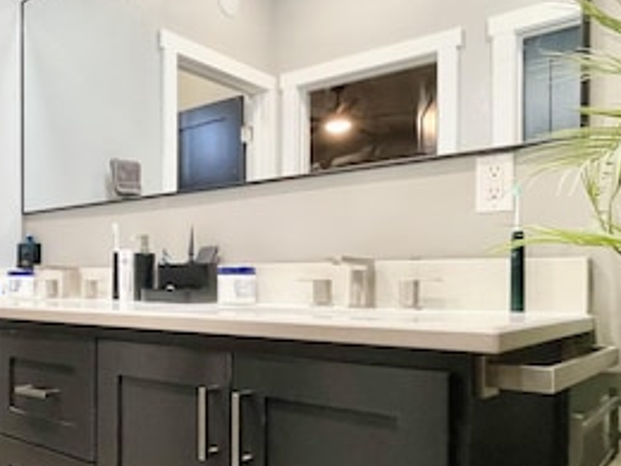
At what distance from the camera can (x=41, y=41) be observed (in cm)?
215

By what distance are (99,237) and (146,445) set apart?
3.60 ft

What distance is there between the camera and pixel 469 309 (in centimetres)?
133

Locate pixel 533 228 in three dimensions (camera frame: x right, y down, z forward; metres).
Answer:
(0.41, 0.00, 1.32)

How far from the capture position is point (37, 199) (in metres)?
2.10

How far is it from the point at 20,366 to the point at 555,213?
1.15 m

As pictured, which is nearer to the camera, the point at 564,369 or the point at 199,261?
the point at 564,369

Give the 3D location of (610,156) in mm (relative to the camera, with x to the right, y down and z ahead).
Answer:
(502, -123, 1238)

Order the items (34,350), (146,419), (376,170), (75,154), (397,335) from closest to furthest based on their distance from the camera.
1. (397,335)
2. (146,419)
3. (34,350)
4. (376,170)
5. (75,154)

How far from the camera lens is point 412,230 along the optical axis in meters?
1.45

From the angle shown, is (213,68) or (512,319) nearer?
(512,319)

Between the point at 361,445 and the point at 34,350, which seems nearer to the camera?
the point at 361,445

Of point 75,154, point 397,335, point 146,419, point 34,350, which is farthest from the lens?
point 75,154

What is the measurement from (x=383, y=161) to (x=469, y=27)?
32cm

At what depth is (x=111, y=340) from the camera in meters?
1.08

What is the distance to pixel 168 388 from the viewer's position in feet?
3.29

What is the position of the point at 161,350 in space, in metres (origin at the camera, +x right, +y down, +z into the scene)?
(-0.26, 0.20, 1.01)

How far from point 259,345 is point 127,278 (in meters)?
0.93

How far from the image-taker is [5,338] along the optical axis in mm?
1267

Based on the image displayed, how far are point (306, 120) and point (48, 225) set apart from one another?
1.08 meters

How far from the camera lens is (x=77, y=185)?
2.00 metres

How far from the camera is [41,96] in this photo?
6.99 ft

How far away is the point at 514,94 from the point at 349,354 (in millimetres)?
764
